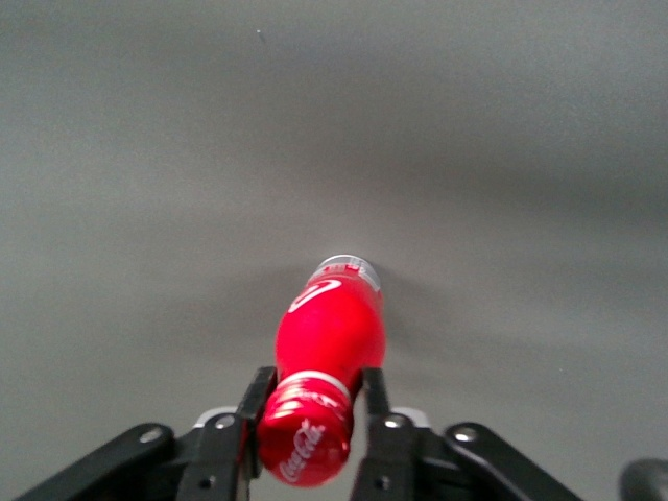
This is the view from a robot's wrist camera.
Given the surface at [232, 75] and the bottle @ [329, 329], return the one closer to the camera.
Options: the surface at [232, 75] | the bottle @ [329, 329]
-> the bottle @ [329, 329]
Does the surface at [625, 203] sit beyond the 13 centimetres mark from the camera?
Options: Yes | No
-> Yes
Find the distance between the surface at [25, 328] and the camera.
Options: 18.0 centimetres | 30.6 centimetres
-> 30.6 centimetres
What's the depth to the surface at [409, 371]?
Options: 61.0 centimetres | 29.9 centimetres
-> 29.9 centimetres
Please tell me whether the surface at [79, 97] or the surface at [357, 278] is farther from the camera.
Options: the surface at [357, 278] | the surface at [79, 97]
-> the surface at [79, 97]
What distance separates the surface at [449, 190] from the camera?
Options: 28.2 centimetres | 95.8 centimetres | 63.7 centimetres | 42.4 centimetres
-> 28.2 centimetres
